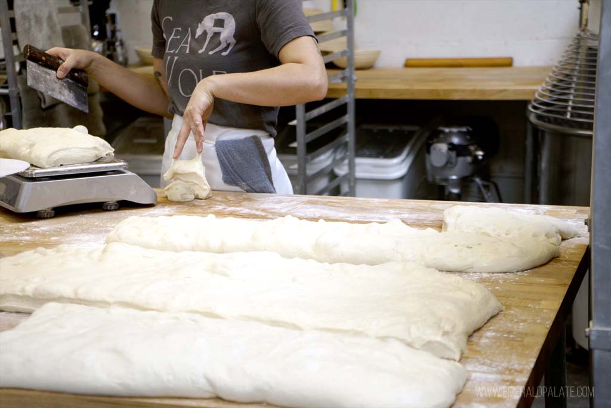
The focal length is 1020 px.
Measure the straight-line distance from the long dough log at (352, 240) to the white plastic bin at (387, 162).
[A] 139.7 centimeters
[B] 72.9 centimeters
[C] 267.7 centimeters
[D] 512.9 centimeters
[A] 139.7 centimeters
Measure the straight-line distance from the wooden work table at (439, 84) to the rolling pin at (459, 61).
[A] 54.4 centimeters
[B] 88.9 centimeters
[A] 54.4 centimeters
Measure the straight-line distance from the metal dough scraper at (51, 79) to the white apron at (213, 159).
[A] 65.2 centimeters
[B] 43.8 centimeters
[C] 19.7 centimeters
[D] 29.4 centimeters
[B] 43.8 centimeters
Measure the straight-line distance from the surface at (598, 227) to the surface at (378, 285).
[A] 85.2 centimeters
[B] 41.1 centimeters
[B] 41.1 centimeters
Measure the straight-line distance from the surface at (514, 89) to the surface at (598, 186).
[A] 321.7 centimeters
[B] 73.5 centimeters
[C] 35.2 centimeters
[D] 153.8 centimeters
[D] 153.8 centimeters
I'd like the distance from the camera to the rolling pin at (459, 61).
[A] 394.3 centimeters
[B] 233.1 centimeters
[A] 394.3 centimeters
